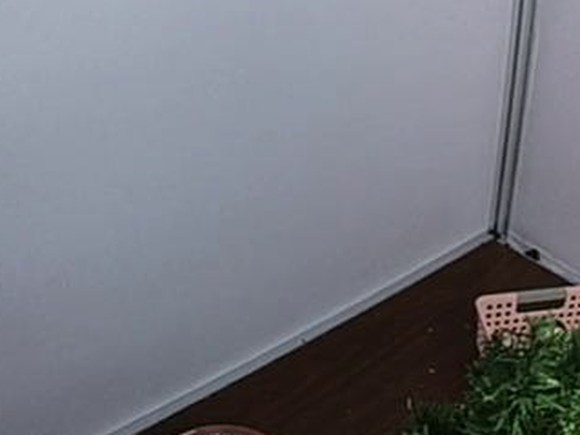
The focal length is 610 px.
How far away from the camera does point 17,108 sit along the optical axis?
22.48 inches

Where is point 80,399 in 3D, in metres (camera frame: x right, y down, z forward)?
(-0.280, 0.233, 0.753)

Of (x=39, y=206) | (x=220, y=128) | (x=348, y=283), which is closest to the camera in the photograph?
(x=39, y=206)

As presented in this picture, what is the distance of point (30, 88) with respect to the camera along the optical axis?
57.1 cm

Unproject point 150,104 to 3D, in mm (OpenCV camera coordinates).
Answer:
(-155, -121, 654)

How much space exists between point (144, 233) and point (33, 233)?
137 millimetres

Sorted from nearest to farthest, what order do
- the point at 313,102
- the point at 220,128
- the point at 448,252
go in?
the point at 220,128 < the point at 313,102 < the point at 448,252

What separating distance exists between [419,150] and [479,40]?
20.0 cm

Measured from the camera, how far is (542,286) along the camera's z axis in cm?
96.0

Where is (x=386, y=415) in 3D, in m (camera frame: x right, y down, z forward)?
(0.122, 0.263, 0.774)

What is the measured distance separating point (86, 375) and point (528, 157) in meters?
0.809

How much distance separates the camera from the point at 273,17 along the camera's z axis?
69.2cm

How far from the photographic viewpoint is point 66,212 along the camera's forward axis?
0.648 m

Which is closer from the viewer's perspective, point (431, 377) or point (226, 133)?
point (226, 133)

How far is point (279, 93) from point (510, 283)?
0.525m

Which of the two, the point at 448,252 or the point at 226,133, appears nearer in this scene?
the point at 226,133

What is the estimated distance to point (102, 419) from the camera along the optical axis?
2.575 feet

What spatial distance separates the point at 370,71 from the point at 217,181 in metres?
0.256

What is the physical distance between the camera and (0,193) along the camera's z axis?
0.595 metres

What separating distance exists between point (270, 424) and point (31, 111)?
48.6cm

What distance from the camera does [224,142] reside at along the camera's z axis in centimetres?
73.0

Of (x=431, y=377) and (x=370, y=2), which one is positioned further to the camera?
(x=431, y=377)

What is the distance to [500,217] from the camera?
3.672 feet
